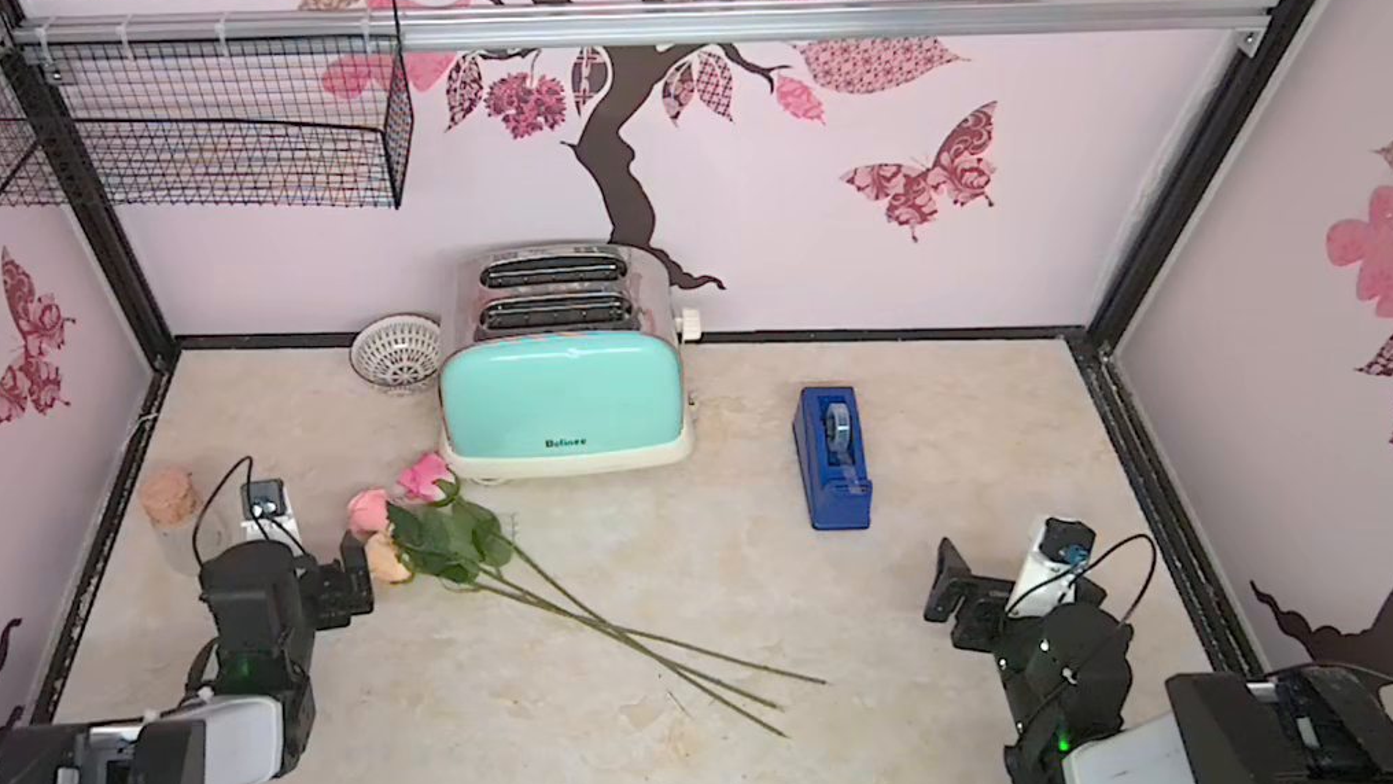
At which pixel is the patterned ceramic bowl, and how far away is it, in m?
(394, 350), 1.193 m
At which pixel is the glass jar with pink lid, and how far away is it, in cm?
(168, 489), 95.2 cm
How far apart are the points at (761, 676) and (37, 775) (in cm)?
64.3
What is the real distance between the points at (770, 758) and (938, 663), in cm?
19.9
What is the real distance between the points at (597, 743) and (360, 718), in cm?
22.3
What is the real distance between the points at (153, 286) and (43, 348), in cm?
19.7
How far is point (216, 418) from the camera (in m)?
1.17
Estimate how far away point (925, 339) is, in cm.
122.8
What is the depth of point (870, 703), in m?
0.94
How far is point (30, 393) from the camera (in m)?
1.00
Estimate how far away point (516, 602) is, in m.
1.00
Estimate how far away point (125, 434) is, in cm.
120.2
